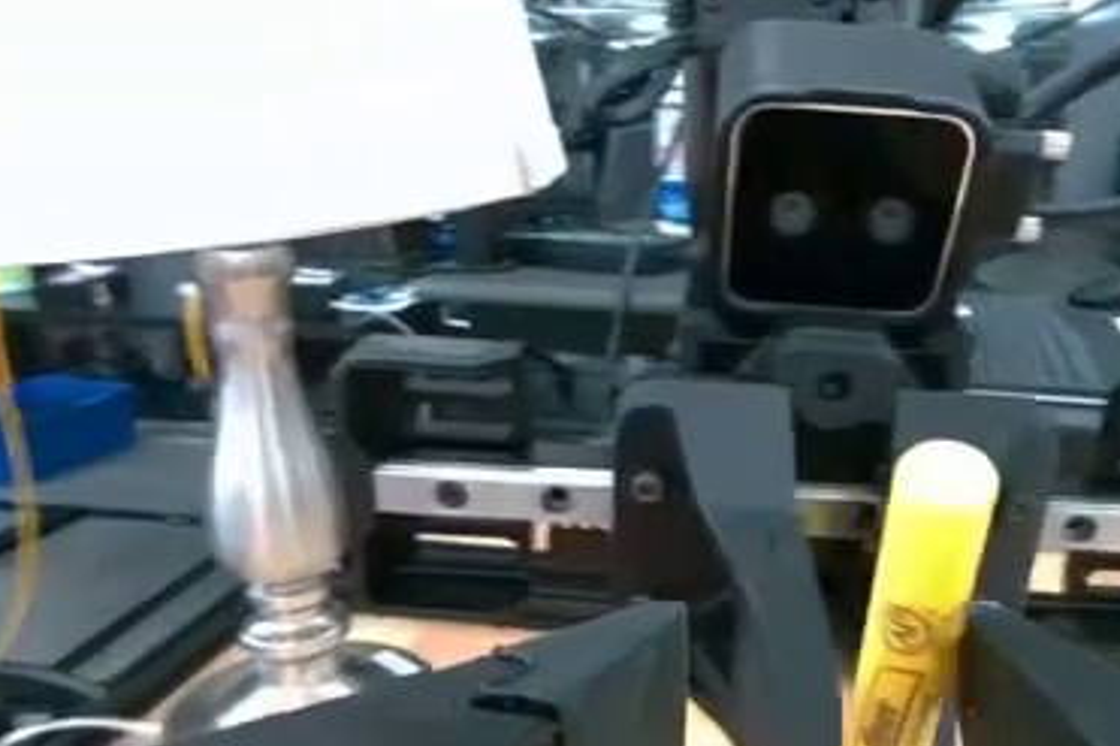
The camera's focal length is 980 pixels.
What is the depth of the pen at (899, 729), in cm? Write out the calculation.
Actual size ~ 1.0 cm
Edge pixels: (842, 718), (934, 736)
Apparent size = sqrt((934 - 842)**2 + (736 - 718)**2) = 94 px
Depth = focal length * actual size / apparent size = 980 * 1.0 / 94 = 10.4 cm
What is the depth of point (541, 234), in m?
1.072
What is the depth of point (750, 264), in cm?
20.0
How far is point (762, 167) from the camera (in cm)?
18.4
